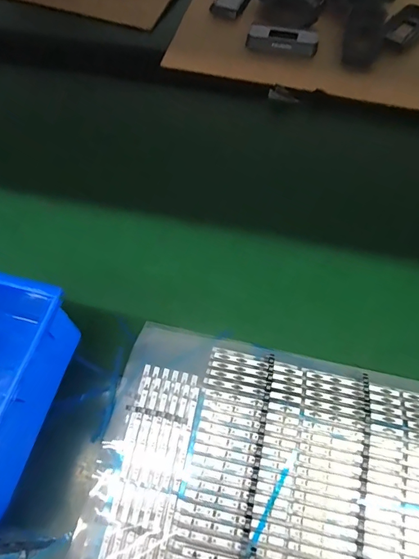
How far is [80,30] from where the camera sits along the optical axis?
0.458m

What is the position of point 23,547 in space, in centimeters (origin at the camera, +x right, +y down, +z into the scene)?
(-10.7, 15.4, 23.7)

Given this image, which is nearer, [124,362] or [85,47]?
[124,362]

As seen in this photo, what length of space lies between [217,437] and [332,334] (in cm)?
12.4

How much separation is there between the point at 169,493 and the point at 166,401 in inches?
2.08

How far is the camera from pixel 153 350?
0.926ft

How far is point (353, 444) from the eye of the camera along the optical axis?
0.250 metres

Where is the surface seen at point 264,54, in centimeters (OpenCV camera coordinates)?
(5.8, -23.7, 42.2)

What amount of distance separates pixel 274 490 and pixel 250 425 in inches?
1.50

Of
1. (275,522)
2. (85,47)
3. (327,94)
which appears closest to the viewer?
(275,522)

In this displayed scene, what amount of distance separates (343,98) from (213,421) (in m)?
0.322

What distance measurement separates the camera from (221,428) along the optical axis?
0.258 meters

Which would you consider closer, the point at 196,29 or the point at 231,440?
the point at 231,440

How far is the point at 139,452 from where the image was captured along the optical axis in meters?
0.253

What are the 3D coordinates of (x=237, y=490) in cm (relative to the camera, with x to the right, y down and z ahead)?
(1.6, 12.5, 24.5)

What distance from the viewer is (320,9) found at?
44.4 cm

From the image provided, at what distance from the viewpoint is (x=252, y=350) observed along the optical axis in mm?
285

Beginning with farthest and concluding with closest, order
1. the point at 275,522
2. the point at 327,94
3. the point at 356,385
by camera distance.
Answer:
the point at 327,94, the point at 356,385, the point at 275,522

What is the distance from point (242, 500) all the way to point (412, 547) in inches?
3.81

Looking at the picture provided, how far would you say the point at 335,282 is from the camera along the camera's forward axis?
0.329m

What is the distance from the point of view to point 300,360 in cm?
28.3

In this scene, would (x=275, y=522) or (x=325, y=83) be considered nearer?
(x=275, y=522)

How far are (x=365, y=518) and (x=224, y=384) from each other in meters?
0.110
